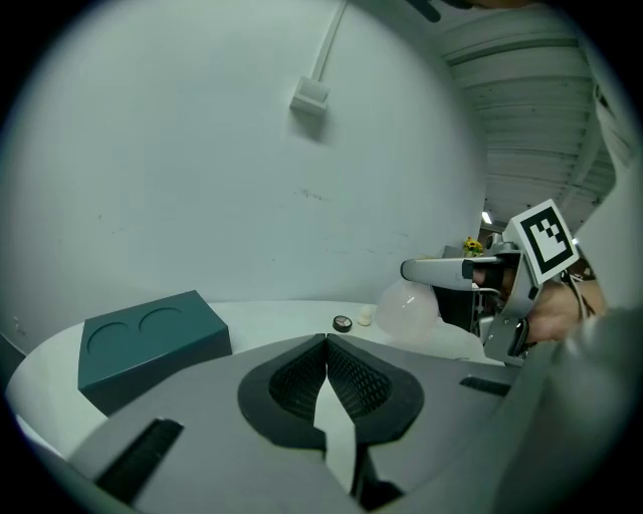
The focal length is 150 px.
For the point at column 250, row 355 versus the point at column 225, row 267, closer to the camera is the point at column 250, row 355.
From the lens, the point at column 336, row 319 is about 37.5 cm away.
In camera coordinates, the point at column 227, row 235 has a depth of 33.5 cm.
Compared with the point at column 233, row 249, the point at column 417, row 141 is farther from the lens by 15.1 cm.
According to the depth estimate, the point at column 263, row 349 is 7.8 cm from the camera.
